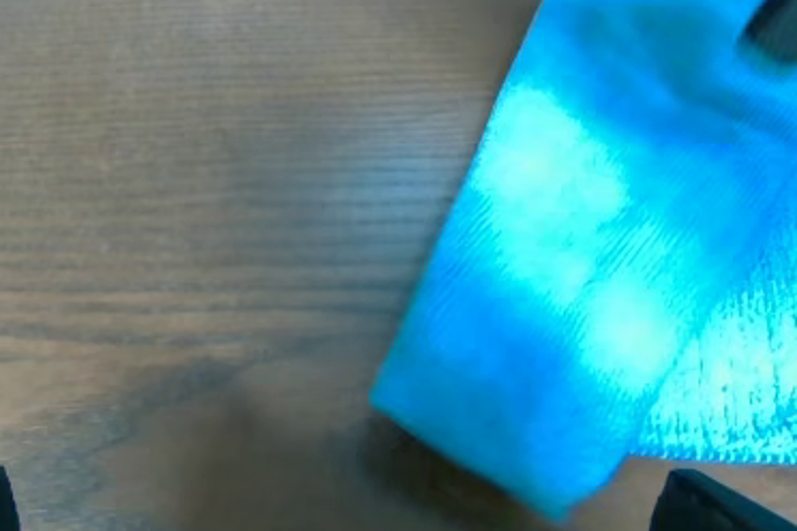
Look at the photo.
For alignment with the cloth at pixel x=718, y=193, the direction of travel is right.
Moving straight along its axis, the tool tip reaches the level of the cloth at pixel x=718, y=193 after 138 mm.
